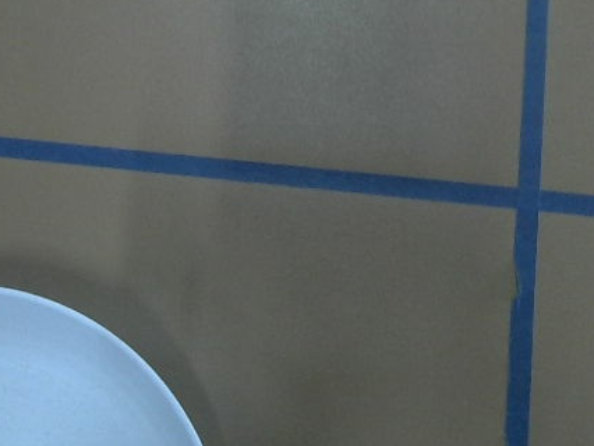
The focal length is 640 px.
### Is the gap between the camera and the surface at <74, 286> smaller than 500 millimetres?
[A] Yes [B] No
A

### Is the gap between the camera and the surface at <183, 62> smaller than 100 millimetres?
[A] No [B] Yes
A

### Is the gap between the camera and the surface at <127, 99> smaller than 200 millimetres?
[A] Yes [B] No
B

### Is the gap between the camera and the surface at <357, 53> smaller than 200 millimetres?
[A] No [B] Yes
A

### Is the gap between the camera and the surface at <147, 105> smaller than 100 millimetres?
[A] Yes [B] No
B

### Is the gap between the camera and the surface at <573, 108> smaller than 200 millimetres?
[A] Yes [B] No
B

